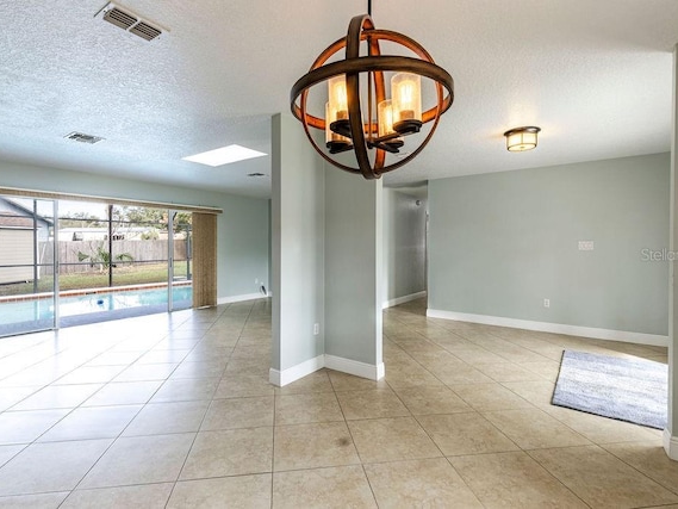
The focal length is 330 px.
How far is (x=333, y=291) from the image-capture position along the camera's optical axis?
353 cm

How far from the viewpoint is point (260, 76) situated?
236 cm

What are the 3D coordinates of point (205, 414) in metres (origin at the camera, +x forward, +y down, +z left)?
(2.59, 1.27, 1.07)

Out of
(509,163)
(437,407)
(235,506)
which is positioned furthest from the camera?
(509,163)

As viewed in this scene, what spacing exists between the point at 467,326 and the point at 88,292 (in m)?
9.11

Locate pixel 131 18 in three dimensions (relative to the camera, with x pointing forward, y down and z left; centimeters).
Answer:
(170, -124, 109)

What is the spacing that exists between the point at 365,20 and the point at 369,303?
8.28 ft

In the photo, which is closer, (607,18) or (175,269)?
(607,18)

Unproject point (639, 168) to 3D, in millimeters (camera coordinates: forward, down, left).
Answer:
(4566, -1160, -4054)

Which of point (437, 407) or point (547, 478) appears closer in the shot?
point (547, 478)

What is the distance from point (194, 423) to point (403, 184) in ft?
18.0

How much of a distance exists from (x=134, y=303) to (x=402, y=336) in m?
6.81

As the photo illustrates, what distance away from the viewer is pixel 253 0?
161 centimetres

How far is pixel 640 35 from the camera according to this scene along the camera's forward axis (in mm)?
1960

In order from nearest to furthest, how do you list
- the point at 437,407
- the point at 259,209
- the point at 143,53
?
the point at 143,53 → the point at 437,407 → the point at 259,209

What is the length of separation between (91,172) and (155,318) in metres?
2.70

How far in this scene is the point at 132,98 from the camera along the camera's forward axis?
2.65 meters

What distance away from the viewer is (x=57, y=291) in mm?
5132

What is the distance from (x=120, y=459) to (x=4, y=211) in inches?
195

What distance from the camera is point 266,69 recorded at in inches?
89.2

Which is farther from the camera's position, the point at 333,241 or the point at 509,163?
the point at 509,163

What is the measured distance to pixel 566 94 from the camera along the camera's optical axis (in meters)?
2.71

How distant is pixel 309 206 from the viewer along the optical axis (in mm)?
3383
